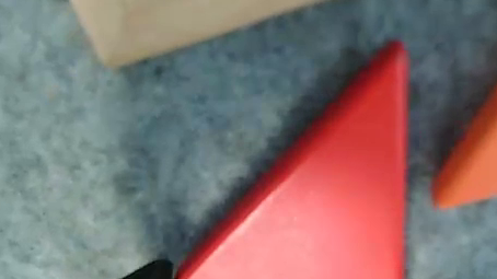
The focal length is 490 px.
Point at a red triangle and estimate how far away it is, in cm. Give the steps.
Position in the image: (299, 269)
Edge pixels: (216, 229), (403, 234)
Size in pixels = sqrt((403 - 216)**2 + (234 - 229)**2) = 187 px
Real size ~ 3.6 cm
Distance = focal length * real size / size in pixels = 490 * 3.6 / 187 = 9.4 cm
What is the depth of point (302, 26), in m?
0.082
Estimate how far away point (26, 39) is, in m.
0.094
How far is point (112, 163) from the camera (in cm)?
10.5
